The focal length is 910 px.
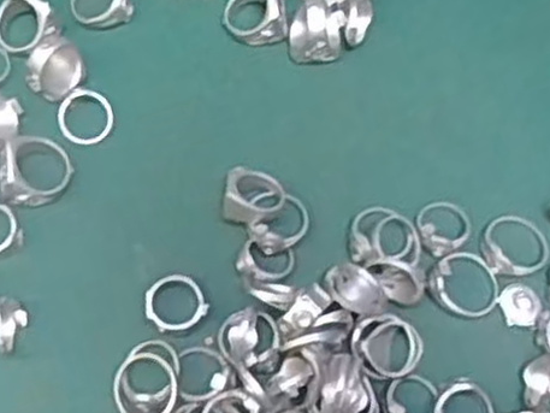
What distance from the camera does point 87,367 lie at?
335mm

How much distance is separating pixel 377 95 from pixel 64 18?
0.137 meters

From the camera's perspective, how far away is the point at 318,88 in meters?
0.378

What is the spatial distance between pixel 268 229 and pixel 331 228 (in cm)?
2.7

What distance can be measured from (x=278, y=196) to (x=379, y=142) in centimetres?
4.9

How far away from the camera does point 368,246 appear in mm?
348

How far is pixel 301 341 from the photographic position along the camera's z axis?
0.327 metres

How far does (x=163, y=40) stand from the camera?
38.4cm

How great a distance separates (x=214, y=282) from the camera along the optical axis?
0.348 metres

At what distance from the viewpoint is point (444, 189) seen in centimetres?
36.6

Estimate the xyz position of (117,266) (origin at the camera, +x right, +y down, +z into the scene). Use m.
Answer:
(-0.061, 0.023, 0.349)

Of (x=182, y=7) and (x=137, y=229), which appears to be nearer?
(x=137, y=229)

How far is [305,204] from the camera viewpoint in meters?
0.361

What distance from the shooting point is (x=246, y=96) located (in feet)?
1.235

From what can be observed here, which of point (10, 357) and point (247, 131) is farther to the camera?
point (247, 131)

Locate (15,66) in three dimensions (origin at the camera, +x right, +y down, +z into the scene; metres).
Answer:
(-0.108, -0.058, 0.368)

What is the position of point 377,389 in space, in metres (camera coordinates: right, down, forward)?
(0.036, 0.065, 0.336)

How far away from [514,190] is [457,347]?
0.223ft

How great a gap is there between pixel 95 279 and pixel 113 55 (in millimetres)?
97

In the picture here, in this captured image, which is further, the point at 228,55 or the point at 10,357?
the point at 228,55
